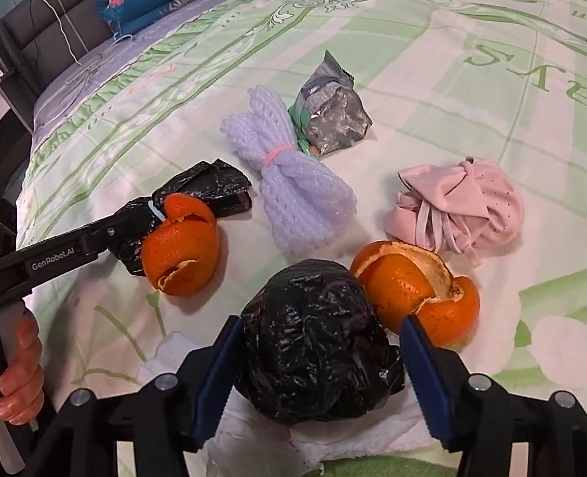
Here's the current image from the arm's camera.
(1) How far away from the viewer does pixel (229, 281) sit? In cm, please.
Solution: Roughly 18.9 centimeters from the viewpoint.
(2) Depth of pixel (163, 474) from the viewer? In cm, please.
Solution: 4.4 centimeters or so.
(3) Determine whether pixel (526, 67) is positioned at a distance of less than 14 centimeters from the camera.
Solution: nope
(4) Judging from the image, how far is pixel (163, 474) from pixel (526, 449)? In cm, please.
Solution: The distance is about 15.0 centimeters.
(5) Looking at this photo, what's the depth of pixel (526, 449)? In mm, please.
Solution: Somewhere near 89 millimeters.
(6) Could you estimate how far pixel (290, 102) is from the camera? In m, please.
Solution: Close to 0.291 meters.
